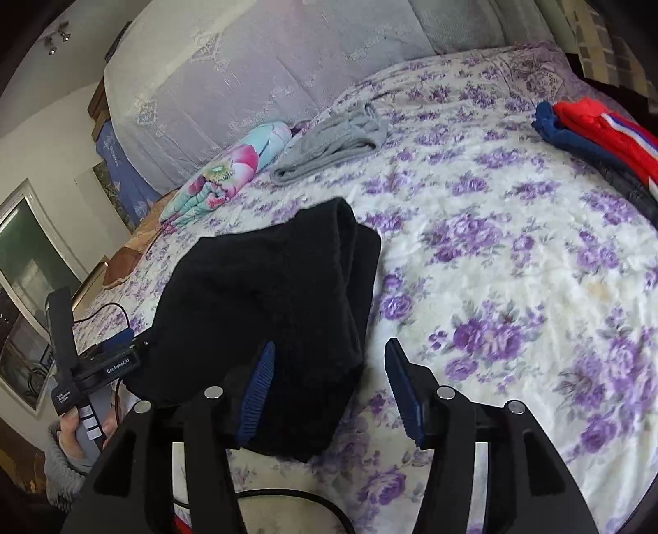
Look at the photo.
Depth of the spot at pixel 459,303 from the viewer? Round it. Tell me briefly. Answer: 14 cm from the camera.
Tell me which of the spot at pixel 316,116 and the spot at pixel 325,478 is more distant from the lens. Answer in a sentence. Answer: The more distant is the spot at pixel 316,116.
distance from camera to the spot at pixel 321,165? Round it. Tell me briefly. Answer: Looks like 45 cm.
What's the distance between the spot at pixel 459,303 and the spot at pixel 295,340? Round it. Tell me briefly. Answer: About 10 cm apart.
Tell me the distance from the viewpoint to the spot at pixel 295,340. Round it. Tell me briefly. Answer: Roughly 13 cm.
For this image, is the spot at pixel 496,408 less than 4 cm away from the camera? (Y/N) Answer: N
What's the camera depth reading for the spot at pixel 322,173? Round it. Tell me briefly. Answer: Close to 43 cm.
